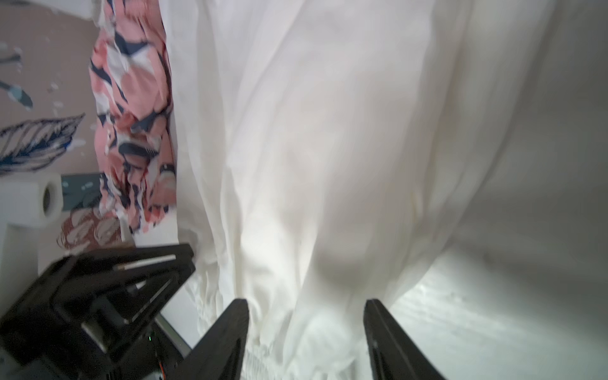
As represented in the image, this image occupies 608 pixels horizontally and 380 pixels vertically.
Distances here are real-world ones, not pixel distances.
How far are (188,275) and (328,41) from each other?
0.192 metres

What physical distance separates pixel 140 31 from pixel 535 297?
1.372 feet

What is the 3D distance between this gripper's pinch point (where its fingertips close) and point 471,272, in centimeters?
8.6

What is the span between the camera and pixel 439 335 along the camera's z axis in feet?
0.390

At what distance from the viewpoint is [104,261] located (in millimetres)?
158

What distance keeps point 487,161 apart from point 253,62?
0.536ft

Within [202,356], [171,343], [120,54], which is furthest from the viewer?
[171,343]

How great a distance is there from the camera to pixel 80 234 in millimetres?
546

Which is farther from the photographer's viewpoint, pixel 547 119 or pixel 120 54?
pixel 120 54

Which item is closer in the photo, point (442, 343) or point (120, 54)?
point (442, 343)

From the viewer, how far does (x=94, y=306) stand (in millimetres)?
139

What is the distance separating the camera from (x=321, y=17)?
112 millimetres

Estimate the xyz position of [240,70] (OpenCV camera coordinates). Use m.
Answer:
(-0.055, -0.095, 0.184)

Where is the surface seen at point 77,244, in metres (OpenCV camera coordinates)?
(-0.580, 0.134, 0.543)

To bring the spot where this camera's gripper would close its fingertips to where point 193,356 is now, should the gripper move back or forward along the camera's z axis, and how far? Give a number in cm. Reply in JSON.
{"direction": "back", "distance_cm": 3.3}

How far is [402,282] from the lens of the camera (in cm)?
13.4

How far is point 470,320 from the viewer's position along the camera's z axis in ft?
0.360

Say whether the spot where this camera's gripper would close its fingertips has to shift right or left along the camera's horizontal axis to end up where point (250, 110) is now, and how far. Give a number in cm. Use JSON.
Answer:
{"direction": "left", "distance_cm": 4.1}

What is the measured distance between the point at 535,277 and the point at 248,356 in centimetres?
22.2

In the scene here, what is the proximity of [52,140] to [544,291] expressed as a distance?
2.648ft

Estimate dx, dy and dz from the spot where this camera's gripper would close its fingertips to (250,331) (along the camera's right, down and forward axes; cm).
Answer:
(-5.1, 7.7, 10.9)

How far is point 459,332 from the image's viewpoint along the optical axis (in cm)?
11.3

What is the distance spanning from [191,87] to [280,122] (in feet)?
0.535

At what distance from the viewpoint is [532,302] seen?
0.312ft

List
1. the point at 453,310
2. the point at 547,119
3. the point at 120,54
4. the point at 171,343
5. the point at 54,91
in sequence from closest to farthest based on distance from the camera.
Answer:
the point at 547,119 < the point at 453,310 < the point at 120,54 < the point at 171,343 < the point at 54,91

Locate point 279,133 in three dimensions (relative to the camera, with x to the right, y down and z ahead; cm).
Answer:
(-1.6, -3.3, 13.9)

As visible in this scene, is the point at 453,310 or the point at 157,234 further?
the point at 157,234
